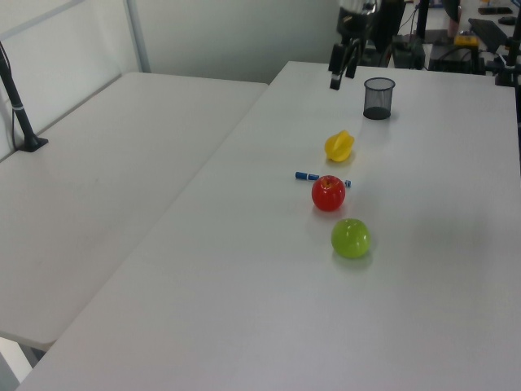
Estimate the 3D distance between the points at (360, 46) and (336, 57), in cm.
8.2
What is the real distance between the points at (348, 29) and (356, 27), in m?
0.019
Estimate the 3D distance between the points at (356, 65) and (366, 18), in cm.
14.3
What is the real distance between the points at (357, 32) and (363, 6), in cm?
5.5
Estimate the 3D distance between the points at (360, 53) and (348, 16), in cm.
11.1
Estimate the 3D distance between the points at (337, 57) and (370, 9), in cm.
11.2
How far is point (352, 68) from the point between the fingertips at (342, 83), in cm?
5.0
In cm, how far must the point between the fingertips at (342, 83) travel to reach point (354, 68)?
5.1
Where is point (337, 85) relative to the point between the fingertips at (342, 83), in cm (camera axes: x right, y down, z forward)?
-1.8, 1.4, -4.6
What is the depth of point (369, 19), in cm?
102.2
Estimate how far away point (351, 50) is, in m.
1.067
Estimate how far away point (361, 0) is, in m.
0.988
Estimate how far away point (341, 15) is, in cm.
103.6
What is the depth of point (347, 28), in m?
1.034
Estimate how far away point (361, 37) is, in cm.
103.9
